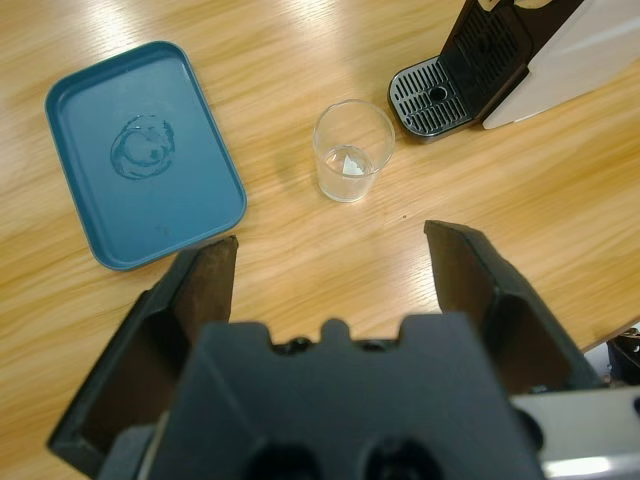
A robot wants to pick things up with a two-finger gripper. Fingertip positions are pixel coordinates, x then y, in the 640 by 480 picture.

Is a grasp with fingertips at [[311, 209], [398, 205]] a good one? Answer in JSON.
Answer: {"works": false, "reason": "misses"}

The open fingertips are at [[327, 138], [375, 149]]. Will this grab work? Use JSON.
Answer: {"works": false, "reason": "too_narrow"}

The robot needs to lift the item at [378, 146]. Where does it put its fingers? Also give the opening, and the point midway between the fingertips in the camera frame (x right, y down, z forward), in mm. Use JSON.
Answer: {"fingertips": [[308, 135], [394, 152]], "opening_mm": 85, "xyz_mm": [25, -112, 288]}

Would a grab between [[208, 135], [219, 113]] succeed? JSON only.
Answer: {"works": false, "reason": "slips"}

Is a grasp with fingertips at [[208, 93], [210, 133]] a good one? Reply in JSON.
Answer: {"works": false, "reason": "slips"}

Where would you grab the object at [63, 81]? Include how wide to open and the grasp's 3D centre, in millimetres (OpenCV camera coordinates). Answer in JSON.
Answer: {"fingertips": [[202, 129], [226, 120]], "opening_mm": 29, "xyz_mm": [-129, -153, 339]}

